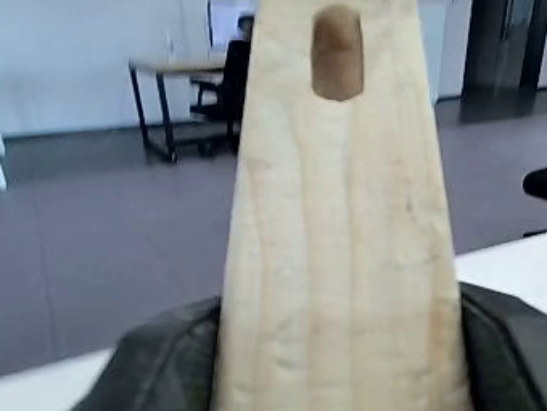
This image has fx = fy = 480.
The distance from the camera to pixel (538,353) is 58 millimetres.
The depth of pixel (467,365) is 68 millimetres.
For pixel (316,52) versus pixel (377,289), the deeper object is pixel (316,52).
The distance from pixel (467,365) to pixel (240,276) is 38 millimetres.
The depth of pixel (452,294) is 73 millimetres.
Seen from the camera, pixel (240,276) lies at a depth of 80 millimetres.
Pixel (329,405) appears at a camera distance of 68 millimetres.
